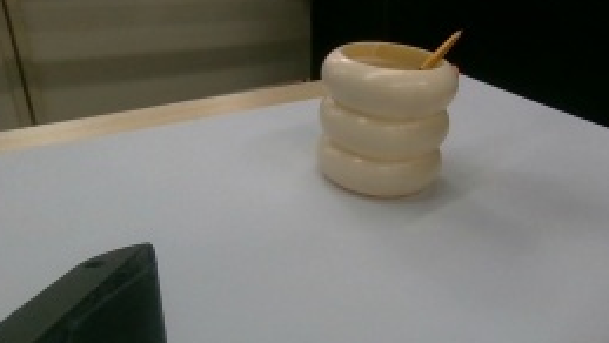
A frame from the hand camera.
Operator: I'm curious how wide the cup seen at (384,102) is.
A. 19.7 cm
B. 9.6 cm
Robot: B
